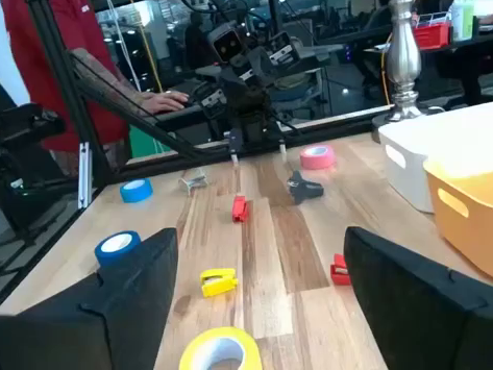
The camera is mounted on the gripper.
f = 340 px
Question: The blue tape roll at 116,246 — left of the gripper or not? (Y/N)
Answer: Y.

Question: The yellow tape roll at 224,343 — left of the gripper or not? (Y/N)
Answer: Y.

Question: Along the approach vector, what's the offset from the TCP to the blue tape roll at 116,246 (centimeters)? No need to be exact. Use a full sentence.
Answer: For the fingertips to be even with the blue tape roll at 116,246, the arm must advance 30 cm.

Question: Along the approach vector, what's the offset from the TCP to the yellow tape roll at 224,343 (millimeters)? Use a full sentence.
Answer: Projected onto the approach axis, the distance from the fingertips to the yellow tape roll at 224,343 comes to 114 mm.

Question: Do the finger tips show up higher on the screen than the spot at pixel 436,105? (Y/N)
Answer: N.

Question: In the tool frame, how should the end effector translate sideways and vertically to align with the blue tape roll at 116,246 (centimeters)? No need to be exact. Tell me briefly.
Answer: Go 17 cm left and 19 cm down.

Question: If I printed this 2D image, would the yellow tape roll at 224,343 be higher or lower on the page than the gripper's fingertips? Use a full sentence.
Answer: In the 2D image, the yellow tape roll at 224,343 appears lower than the gripper's fingertips.

